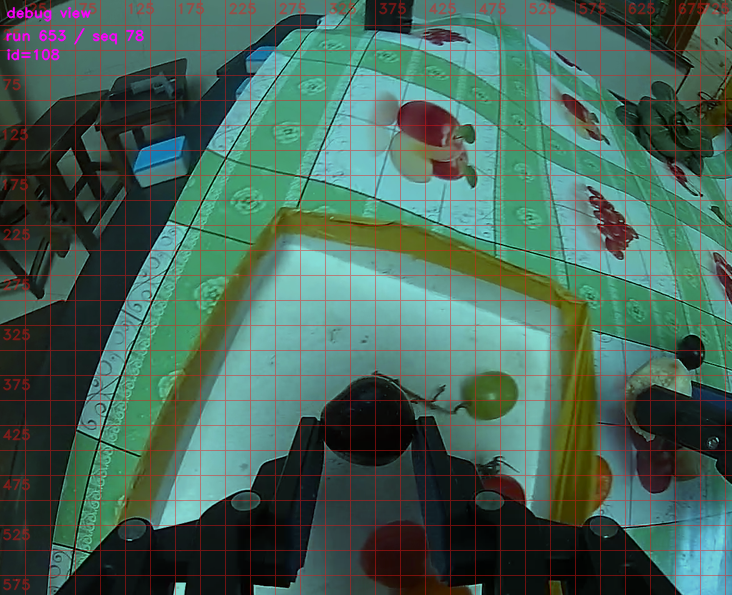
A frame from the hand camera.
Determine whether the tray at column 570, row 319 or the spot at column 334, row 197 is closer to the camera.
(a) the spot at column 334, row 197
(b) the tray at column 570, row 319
(b)
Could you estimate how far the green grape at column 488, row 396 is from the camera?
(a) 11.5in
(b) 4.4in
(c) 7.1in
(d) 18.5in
(c)
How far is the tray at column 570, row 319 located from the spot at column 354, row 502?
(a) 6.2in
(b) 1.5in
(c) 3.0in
(a)
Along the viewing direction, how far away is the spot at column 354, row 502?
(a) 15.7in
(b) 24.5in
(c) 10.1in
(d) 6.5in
(d)
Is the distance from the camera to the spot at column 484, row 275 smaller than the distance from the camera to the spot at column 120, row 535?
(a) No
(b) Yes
(a)
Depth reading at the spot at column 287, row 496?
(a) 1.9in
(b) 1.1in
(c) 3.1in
(c)
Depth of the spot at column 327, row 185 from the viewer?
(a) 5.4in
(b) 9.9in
(b)
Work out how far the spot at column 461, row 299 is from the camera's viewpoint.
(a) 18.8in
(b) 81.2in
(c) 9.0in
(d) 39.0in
(c)
